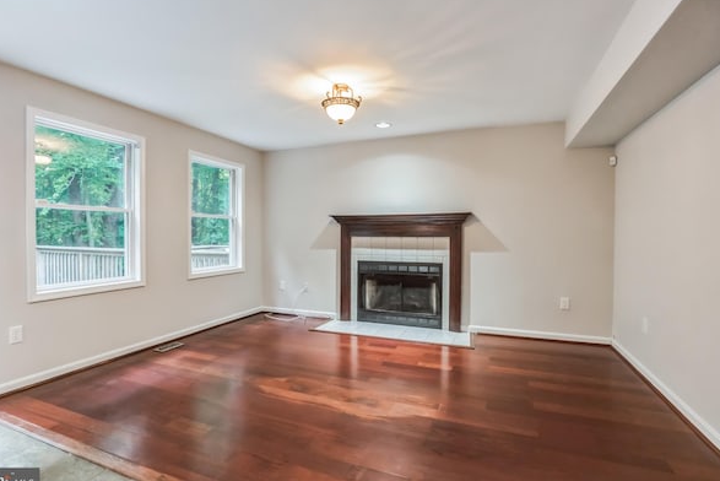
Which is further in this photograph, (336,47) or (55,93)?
(55,93)

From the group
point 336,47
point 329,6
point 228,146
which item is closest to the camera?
point 329,6

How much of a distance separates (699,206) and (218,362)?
372 centimetres

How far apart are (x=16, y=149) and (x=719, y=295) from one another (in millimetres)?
4665

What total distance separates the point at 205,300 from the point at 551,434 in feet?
12.2

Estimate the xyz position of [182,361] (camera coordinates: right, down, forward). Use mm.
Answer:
(-1627, 1098, 3264)

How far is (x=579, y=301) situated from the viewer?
3.96m

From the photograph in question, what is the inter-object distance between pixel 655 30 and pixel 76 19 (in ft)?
9.89

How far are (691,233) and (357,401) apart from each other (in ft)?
7.97

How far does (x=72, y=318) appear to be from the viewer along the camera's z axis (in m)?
2.95

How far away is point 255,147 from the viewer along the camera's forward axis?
504 cm

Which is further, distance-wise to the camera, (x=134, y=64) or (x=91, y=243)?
(x=91, y=243)

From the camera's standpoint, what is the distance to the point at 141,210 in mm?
3500

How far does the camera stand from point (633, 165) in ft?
10.9

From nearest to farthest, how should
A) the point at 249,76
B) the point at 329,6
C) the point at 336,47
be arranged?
the point at 329,6 → the point at 336,47 → the point at 249,76

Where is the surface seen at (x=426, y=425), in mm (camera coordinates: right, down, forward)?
(400, 1126, 2252)

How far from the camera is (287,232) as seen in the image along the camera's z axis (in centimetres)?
518

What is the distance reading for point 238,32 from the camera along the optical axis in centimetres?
216

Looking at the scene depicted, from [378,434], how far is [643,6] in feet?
8.70

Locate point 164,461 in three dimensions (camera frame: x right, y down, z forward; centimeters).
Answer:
(-100, 113, 183)

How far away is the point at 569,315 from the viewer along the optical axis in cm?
400

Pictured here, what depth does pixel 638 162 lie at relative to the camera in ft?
10.6
